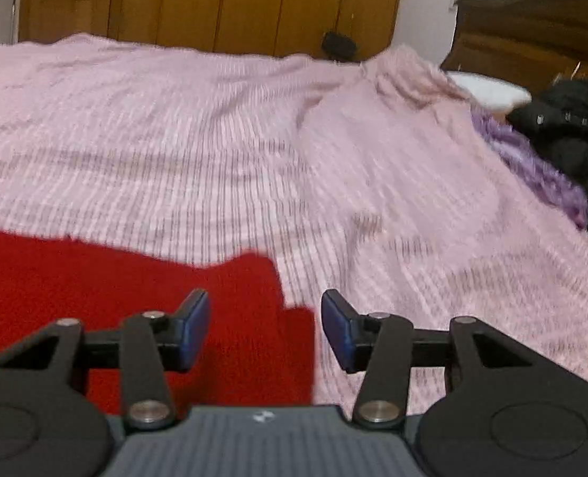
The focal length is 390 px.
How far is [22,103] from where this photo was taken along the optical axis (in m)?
0.499

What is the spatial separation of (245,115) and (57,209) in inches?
13.05

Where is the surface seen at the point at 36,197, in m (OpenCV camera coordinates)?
(-0.219, -0.032, 0.285)

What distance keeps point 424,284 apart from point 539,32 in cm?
123.5

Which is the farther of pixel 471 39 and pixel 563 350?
pixel 471 39

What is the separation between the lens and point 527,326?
265 mm

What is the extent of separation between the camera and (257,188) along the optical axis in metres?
0.366

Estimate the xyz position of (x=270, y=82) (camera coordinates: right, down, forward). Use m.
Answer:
(-0.049, -0.342, 0.821)

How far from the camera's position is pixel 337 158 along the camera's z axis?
0.473 m

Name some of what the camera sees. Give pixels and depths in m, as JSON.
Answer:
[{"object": "dark headboard", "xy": [577, 26], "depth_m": 0.837}, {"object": "white pillow", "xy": [492, 92], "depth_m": 0.905}]

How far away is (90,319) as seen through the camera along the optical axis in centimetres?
19.9

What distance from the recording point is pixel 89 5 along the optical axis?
238.8cm

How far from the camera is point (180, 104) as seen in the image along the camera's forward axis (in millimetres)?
550

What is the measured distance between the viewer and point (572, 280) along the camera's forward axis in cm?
32.6

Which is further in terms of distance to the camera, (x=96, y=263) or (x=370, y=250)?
(x=370, y=250)

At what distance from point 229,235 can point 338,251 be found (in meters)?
0.084

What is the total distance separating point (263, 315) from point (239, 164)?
22.0cm

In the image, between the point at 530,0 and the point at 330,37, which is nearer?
the point at 530,0
